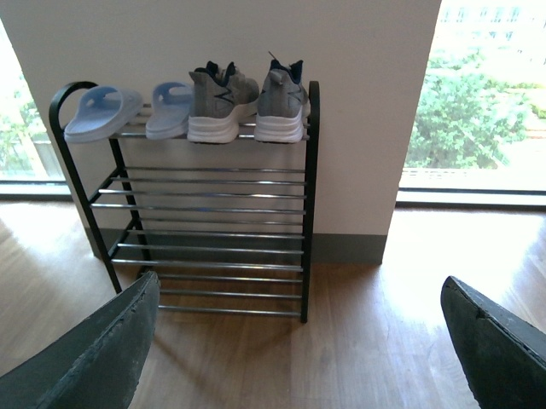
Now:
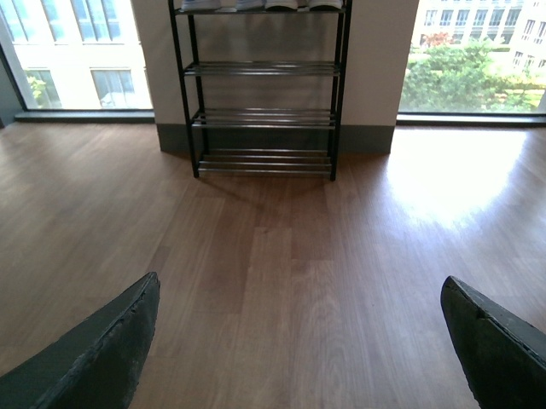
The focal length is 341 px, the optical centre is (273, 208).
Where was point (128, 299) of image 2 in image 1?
on the gripper
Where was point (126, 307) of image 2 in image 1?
on the gripper
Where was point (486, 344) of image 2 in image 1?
on the gripper
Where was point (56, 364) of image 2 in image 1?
on the gripper
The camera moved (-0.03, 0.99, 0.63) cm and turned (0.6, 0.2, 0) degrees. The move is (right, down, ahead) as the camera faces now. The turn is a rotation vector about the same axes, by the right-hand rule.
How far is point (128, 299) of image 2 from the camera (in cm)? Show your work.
Match in image 1: it moves with the camera, so can't triangulate
Depth ≈ 8.3 cm
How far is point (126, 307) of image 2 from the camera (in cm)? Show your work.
Match in image 1: it moves with the camera, so can't triangulate
Depth ≈ 8.0 cm
